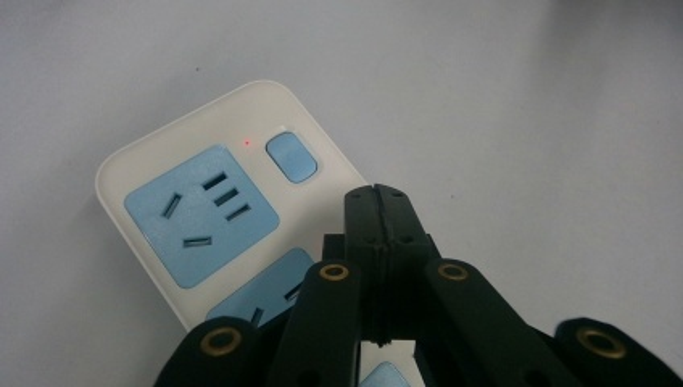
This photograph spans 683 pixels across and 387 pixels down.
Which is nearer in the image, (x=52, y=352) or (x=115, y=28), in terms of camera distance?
(x=52, y=352)

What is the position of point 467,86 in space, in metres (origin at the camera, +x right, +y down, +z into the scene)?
(0.066, -0.056, 0.181)

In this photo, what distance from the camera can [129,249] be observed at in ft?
0.414

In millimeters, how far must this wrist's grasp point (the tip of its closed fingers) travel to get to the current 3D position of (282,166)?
33

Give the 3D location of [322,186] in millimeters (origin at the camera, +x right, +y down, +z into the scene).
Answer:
(-6, -3, 117)

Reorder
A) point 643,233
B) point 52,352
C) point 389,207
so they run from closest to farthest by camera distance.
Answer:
point 389,207 < point 52,352 < point 643,233

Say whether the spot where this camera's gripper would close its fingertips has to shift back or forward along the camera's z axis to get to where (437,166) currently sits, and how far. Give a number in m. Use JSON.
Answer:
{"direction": "forward", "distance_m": 0.048}

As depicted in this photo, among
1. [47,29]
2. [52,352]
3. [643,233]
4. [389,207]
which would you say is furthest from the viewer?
[643,233]

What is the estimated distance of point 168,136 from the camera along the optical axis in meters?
0.112

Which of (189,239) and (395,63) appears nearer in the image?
(189,239)

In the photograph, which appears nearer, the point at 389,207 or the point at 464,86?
the point at 389,207

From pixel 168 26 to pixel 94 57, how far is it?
0.111 feet

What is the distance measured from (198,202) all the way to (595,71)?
0.228 metres

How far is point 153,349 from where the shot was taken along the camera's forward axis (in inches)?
4.63

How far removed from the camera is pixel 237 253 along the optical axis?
0.104 m

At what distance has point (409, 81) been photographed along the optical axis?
0.573ft

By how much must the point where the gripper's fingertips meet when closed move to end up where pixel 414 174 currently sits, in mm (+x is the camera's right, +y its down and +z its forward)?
(23, -16, 45)

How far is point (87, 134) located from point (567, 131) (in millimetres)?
225

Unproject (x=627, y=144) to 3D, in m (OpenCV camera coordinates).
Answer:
(0.156, -0.027, 0.190)

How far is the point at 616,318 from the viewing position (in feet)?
0.505

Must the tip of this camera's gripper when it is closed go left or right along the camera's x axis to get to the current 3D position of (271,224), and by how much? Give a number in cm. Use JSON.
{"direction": "left", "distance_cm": 3.1}

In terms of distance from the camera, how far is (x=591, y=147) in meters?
0.184

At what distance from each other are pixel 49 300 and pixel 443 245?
0.480 feet

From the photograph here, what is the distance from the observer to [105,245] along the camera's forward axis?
0.125m

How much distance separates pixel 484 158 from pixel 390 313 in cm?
11.7

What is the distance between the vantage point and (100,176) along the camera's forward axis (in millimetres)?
105

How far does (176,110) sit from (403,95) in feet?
0.340
